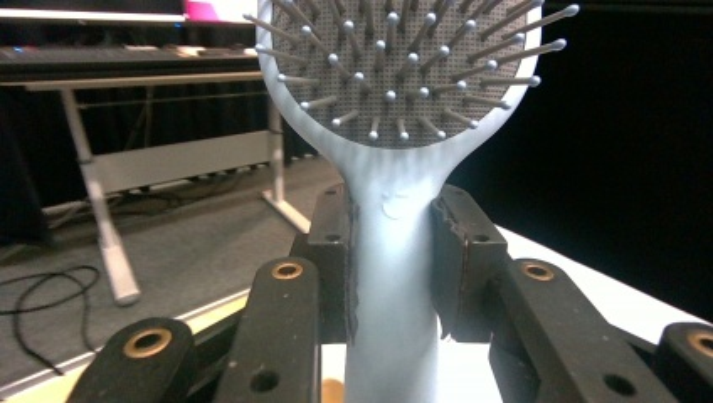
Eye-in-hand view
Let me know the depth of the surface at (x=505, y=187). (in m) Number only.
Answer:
0.727
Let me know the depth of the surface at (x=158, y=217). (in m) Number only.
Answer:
1.750
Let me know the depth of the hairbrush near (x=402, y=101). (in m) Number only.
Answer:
0.076
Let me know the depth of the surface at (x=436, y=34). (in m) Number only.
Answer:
0.073
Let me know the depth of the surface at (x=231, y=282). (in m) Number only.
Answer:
1.383
